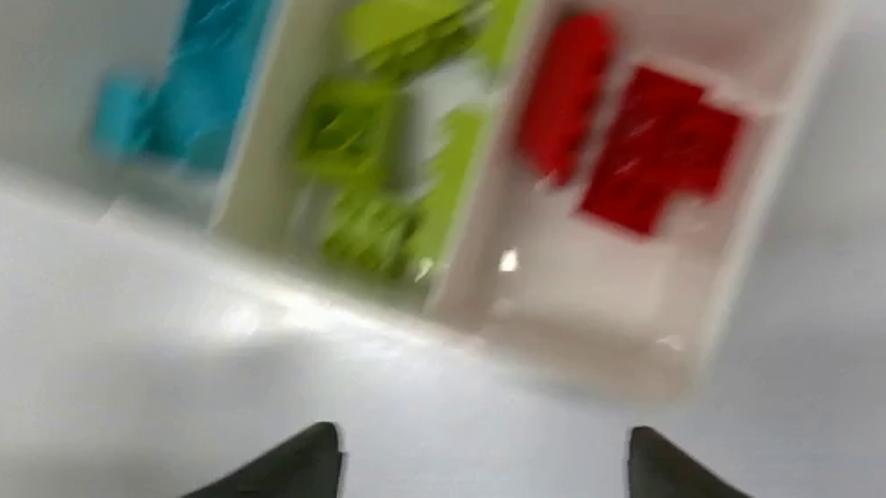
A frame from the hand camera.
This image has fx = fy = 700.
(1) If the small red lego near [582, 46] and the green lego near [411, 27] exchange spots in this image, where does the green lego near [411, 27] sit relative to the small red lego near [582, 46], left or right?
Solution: Right.
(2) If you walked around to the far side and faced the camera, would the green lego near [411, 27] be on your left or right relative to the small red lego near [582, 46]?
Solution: Right.
